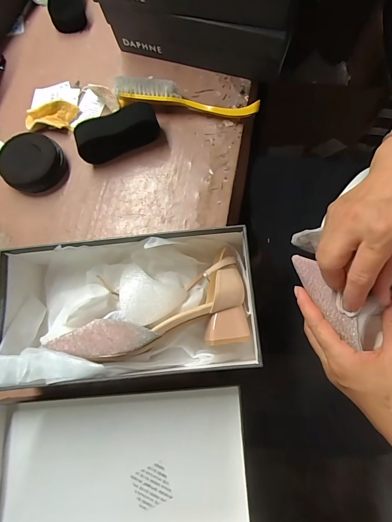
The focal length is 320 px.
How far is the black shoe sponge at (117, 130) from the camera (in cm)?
48.9
